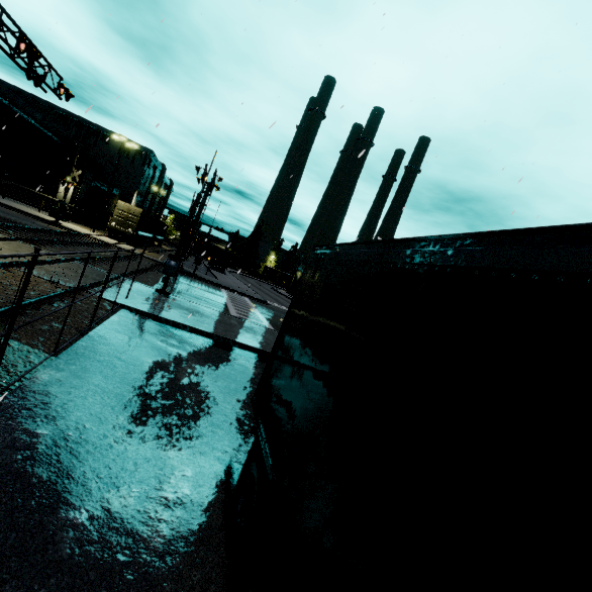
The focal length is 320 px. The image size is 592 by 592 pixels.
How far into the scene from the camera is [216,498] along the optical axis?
181 inches

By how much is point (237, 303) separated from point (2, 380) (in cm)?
2071

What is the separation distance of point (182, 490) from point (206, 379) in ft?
14.2

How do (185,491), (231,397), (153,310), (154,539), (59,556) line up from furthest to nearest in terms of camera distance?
(153,310)
(231,397)
(185,491)
(154,539)
(59,556)

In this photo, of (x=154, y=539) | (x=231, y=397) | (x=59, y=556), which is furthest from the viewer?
(x=231, y=397)

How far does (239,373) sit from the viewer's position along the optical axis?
10.3 metres

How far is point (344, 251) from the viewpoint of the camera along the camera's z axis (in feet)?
13.1

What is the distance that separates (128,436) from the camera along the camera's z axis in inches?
200

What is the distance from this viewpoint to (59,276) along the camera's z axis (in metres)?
11.1

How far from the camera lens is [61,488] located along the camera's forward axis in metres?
3.53

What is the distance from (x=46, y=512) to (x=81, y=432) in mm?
1367

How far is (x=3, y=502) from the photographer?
9.82 feet

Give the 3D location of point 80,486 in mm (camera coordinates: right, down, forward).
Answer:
(-2577, 2265, 3717)

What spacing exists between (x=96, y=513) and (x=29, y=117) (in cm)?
5123

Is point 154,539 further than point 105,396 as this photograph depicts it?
No

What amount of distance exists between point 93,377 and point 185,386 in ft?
7.53

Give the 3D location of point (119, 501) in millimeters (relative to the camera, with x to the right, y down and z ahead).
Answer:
(-2198, 2548, 3886)

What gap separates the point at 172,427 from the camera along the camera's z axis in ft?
19.2

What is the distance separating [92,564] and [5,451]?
5.36 ft

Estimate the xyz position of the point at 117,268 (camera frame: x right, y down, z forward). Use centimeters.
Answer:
(-1038, -160, 1840)

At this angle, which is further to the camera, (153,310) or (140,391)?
(153,310)

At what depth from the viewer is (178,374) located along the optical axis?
26.6 feet

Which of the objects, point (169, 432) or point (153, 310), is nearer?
point (169, 432)
